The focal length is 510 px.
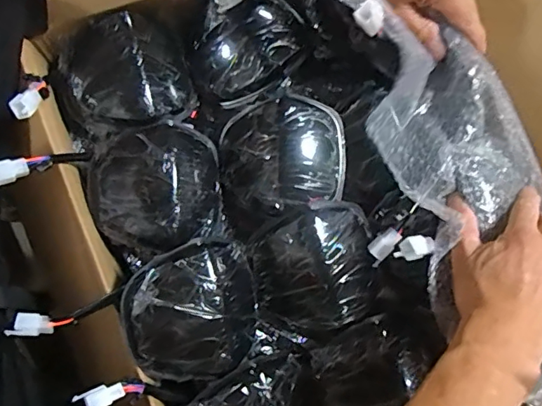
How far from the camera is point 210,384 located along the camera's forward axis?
447 mm

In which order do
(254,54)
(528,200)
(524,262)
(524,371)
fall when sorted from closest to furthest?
1. (524,371)
2. (524,262)
3. (528,200)
4. (254,54)

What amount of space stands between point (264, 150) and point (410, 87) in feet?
0.48

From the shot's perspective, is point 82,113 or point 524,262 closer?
point 524,262

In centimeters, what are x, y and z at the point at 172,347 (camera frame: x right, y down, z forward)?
(-8.4, 12.4, 43.2)

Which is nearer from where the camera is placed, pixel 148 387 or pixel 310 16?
pixel 148 387

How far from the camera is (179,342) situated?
1.421 feet

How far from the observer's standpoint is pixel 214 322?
442mm

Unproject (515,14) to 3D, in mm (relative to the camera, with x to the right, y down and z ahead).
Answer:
(242, -187, 520)

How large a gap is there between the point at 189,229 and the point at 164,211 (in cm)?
3.0

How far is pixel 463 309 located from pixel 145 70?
36.7 cm

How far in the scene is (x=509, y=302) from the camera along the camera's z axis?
0.40m

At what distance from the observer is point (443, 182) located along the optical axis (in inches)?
18.11

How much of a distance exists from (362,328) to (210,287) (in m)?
0.15

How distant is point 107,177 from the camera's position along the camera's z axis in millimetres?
470

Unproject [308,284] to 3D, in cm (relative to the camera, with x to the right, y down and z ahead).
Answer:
(3.5, 7.7, 48.3)

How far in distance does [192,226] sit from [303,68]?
240 mm

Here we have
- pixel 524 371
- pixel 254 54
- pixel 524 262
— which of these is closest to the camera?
pixel 524 371

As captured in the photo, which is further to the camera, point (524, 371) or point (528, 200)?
point (528, 200)

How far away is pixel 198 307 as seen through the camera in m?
0.43

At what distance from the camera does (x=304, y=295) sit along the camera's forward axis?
48.7cm

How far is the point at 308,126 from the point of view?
0.50 meters

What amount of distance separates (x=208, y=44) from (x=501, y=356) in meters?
0.40
